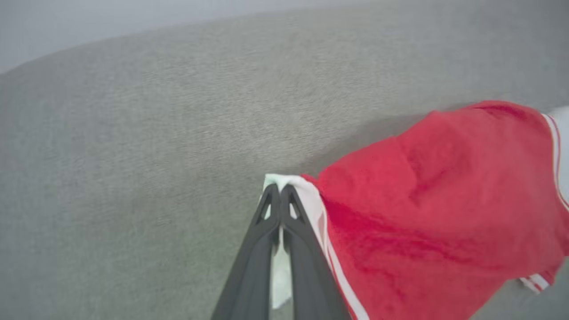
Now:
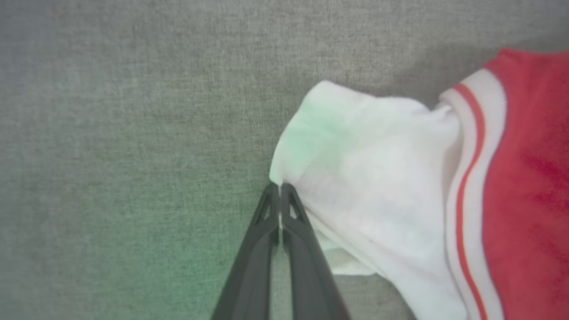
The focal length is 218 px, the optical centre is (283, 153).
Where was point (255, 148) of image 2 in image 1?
[198, 248]
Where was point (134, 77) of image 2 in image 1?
[133, 227]
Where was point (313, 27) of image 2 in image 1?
[217, 179]
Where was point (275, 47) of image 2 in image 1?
[200, 194]
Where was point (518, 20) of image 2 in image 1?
[326, 138]
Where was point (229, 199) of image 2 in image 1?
[189, 281]
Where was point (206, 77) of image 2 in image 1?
[168, 218]
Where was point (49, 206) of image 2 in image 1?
[92, 309]
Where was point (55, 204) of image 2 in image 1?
[95, 307]
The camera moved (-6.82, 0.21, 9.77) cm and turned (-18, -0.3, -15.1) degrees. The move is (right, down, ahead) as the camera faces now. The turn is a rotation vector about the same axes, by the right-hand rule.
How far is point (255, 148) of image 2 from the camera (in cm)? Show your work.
In image 1: (198, 248)
Lens distortion: small
With the camera's turn undone = (198, 248) rotated by (18, 0.3, 15.1) degrees = (193, 152)
Disparity in x = 193 - 255 = -62 px
Pixels from centre = 193 - 283 = -90 px
Depth = (focal length * move right - pixels from centre * move ahead) / disparity = (218 * (-6.82) - (-90) * 9.77) / (-62) = (-1486.76 - (-879.3)) / (-62) = -607.46 / (-62) = 9.8 cm
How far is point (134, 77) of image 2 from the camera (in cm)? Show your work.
In image 1: (133, 227)
Lens distortion: small
With the camera's turn undone = (133, 227) rotated by (18, 0.3, 15.1) degrees = (134, 117)
Disparity in y = 117 - 77 = 40 px
Pixels from centre = 117 - 153 = -36 px
Depth = (focal length * move down - pixels from centre * move ahead) / disparity = (218 * 0.21 - (-36) * 9.77) / 40 = (45.78 - (-351.72)) / 40 = 397.5 / 40 = 9.9 cm
